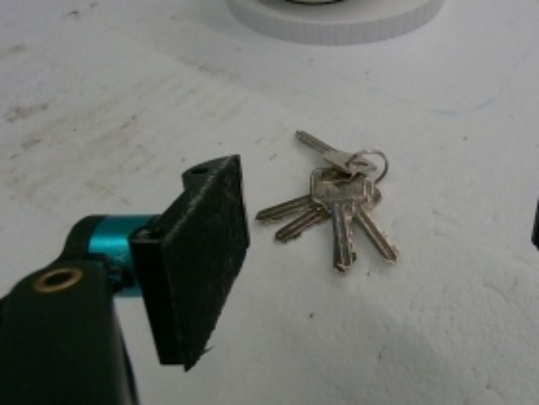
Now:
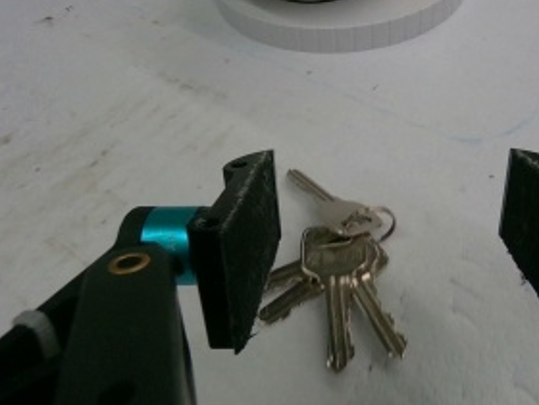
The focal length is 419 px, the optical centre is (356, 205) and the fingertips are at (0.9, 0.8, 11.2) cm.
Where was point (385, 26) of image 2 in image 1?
[376, 24]
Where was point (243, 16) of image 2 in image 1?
[253, 12]
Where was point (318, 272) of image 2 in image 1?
[325, 201]
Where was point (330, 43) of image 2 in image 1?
[329, 36]
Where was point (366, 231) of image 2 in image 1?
[363, 173]
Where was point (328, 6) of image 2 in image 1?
[327, 8]
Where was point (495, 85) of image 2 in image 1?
[468, 72]
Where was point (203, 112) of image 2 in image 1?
[219, 88]
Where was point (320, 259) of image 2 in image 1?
[326, 191]
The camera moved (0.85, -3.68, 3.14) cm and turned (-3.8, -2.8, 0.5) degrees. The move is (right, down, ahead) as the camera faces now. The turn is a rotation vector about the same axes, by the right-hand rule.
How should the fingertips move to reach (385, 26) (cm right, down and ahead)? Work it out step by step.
Match in image 1: (376, 24)
Lens distortion: small
Without the rotation = (376, 24) rotated by (3.8, 2.8, -0.5) degrees = (396, -11)
Parallax in y = -11 − 26 = -37 px
Pixels from centre = -11 − 205 = -216 px
Depth = (focal length × move down − pixels from centre × move ahead) / parallax = (419 × (-3.68) − (-216) × 3.14) / (-37) = (-1541.92 − (-678.24)) / (-37) = -863.68 / (-37) = 23.3 cm
Right of the camera = (x − centre x) × depth / focal length = (385 − 356) × 23.3 / 419 = 1.6 cm
Down from the camera = (y − centre y) × depth / focal length = (26 − 205) × 23.3 / 419 = -10.0 cm
Offset = (right, down, depth) − fingertips = (1.6, -10.0, 23.3) − (0.9, 0.8, 11.2) = (0.7, -10.8, 12.1) cm
Would the fingertips close on that exact spot? no
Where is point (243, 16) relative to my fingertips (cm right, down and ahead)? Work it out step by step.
Match in image 1: (253, 12)
Lens distortion: small
Without the rotation = (253, 12) rotated by (3.8, 2.8, -0.5) degrees = (270, -20)
Parallax in y = -20 − 16 = -36 px
Pixels from centre = -20 − 205 = -225 px
Depth = (focal length × move down − pixels from centre × move ahead) / parallax = (419 × (-3.68) − (-225) × 3.14) / (-36) = (-1541.92 − (-706.5)) / (-36) = -835.42 / (-36) = 23.2 cm
Right of the camera = (x − centre x) × depth / focal length = (243 − 356) × 23.2 / 419 = -6.3 cm
Down from the camera = (y − centre y) × depth / focal length = (16 − 205) × 23.2 / 419 = -10.5 cm
Offset = (right, down, depth) − fingertips = (-6.3, -10.5, 23.2) − (0.9, 0.8, 11.2) = (-7.2, -11.3, 12.0) cm
Would the fingertips close on that exact spot? no
